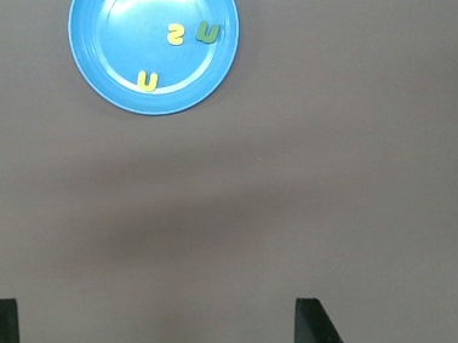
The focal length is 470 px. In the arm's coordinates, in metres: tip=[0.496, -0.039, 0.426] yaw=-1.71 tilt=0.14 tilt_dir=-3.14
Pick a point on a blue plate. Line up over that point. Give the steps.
Blue plate: pixel (153, 17)
Where the gripper would land: (172, 106)
Offset right in the picture: about -0.020 m
Offset up in the picture: about 0.106 m
Picture right, in the arm's axes = (cos(yaw), sin(yaw)) = (cos(-1.71), sin(-1.71)) = (-0.139, -0.990)
Picture up, in the arm's axes = (-sin(yaw), cos(yaw)) = (0.990, -0.139)
Move = offset right * picture right + offset up * picture up = -0.020 * (-0.139, -0.990) + 0.106 * (0.990, -0.139) = (0.108, 0.005) m
Goal = tip + move = (0.496, -0.039) + (0.108, 0.005) = (0.604, -0.034) m
Distance to move = sqrt(0.108^2 + 0.005^2) = 0.108 m
Lined up to begin with (within 0.02 m)? 0.108 >= 0.02, so no
